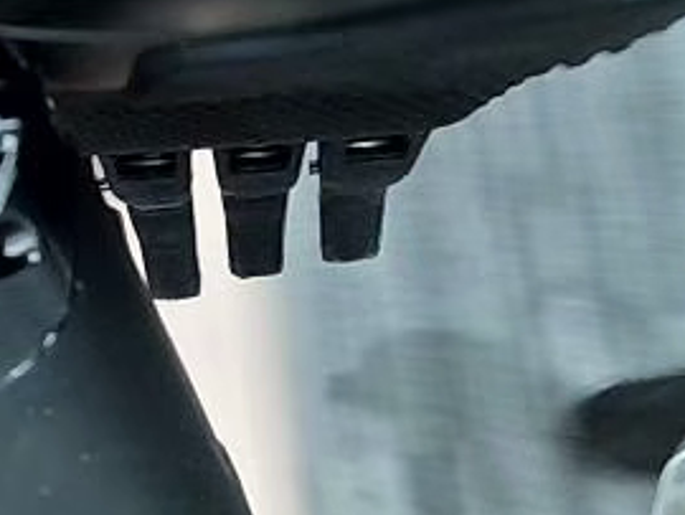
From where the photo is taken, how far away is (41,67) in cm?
6.0

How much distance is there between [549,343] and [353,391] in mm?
148

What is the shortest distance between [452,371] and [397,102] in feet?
1.872

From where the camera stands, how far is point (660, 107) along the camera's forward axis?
0.623 meters

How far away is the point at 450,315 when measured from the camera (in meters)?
0.637

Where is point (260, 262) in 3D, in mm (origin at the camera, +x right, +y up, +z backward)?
(-18, -1, -164)

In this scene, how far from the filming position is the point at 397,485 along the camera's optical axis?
0.625 meters

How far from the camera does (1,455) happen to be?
0.059m

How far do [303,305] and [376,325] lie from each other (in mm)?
64

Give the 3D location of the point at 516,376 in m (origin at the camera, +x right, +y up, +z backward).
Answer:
(0.126, -0.092, -0.620)

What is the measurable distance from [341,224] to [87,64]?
9.8cm

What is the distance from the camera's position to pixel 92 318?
0.062 metres

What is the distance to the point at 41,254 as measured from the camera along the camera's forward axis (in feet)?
0.189

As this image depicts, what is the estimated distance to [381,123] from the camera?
0.080 m

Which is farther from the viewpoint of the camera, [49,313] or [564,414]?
[564,414]

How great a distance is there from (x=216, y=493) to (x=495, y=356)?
1.854ft

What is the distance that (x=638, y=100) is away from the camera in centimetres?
62.8

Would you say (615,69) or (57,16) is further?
(615,69)

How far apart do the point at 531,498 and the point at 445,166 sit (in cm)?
26.3

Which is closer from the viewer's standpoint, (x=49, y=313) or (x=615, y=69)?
(x=49, y=313)

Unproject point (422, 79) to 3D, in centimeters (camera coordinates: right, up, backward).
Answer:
(0.6, 1.5, -7.0)
